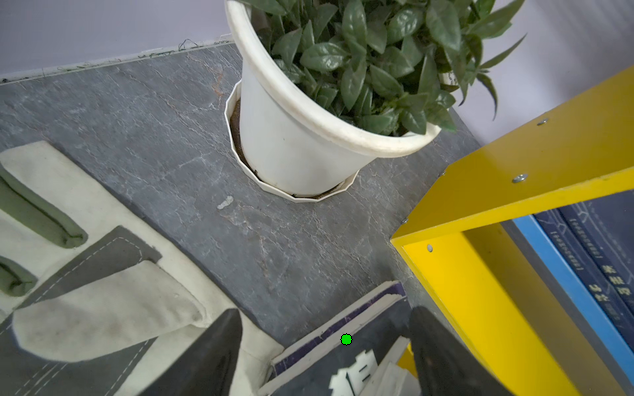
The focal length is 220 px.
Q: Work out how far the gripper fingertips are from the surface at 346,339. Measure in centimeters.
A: 11.0 centimeters away.
